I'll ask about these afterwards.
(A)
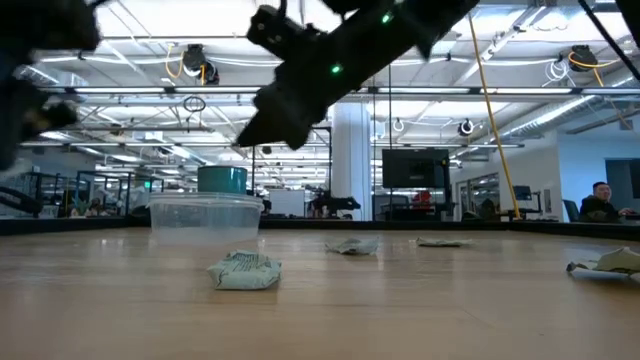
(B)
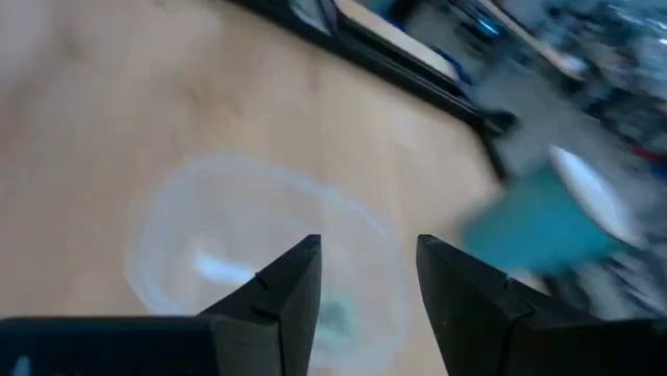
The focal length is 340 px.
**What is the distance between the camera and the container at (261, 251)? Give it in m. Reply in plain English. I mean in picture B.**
The distance from the camera to the container at (261, 251) is 0.220 metres.

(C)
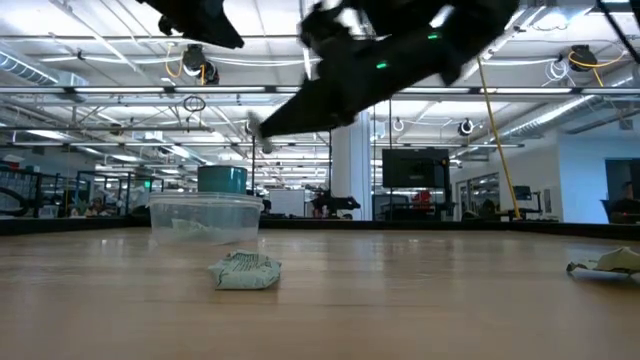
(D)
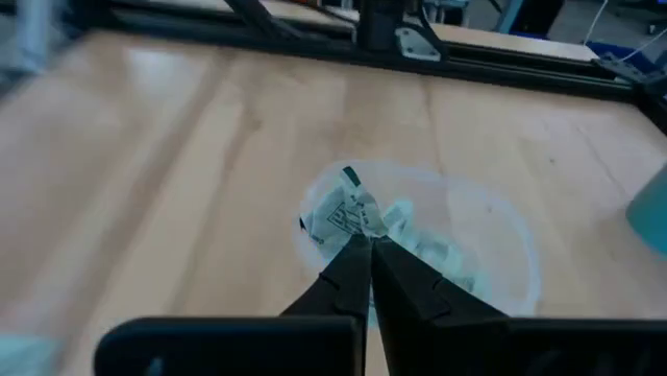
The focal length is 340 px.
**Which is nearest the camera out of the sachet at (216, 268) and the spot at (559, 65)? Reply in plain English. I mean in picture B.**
In the depth comparison of the sachet at (216, 268) and the spot at (559, 65), the closer one is the sachet at (216, 268).

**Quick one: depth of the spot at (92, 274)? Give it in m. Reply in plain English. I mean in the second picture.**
The scene depth at the spot at (92, 274) is 0.163 metres.

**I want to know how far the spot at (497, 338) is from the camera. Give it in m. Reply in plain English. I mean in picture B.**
The picture puts the spot at (497, 338) at a depth of 0.062 metres.

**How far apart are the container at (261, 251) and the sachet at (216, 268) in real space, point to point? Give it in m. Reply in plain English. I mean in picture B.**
The actual distance between the container at (261, 251) and the sachet at (216, 268) is close to 0.031 metres.

